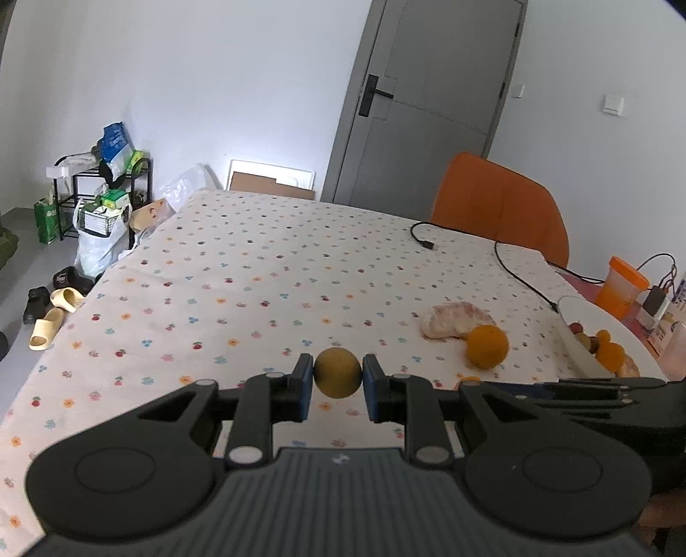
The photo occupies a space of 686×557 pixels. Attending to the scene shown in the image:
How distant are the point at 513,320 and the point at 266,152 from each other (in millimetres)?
1536

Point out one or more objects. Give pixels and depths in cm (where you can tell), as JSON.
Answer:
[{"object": "orange cup", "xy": [622, 291]}, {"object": "orange chair", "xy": [502, 206], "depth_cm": 78.1}, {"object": "small round yellow-brown fruit", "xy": [338, 373], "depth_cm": 13.4}, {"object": "larger orange", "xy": [488, 347], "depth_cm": 24.2}, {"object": "white bowl", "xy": [571, 341], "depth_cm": 27.3}, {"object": "black cable", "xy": [527, 285]}]

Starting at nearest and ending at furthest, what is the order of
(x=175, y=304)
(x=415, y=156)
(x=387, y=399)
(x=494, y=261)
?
(x=387, y=399), (x=175, y=304), (x=494, y=261), (x=415, y=156)

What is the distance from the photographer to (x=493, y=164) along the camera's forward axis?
76.3 cm

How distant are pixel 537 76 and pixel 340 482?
1.871m

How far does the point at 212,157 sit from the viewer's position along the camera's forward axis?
1.509 metres

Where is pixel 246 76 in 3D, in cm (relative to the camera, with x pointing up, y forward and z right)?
(106.1, 130.4, -47.7)

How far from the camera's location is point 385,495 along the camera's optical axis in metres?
0.048

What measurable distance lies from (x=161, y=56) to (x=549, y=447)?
1.932m

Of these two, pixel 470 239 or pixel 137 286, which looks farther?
pixel 470 239

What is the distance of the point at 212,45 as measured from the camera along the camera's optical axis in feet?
3.864

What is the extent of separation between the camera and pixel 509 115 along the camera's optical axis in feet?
4.651

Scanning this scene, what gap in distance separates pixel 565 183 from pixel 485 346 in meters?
1.252

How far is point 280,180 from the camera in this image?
1609 mm

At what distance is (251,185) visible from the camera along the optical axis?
5.123 ft

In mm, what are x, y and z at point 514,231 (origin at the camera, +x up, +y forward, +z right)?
(154, 790, 484)

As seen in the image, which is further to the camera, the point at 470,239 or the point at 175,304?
the point at 470,239

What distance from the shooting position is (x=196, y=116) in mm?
1374
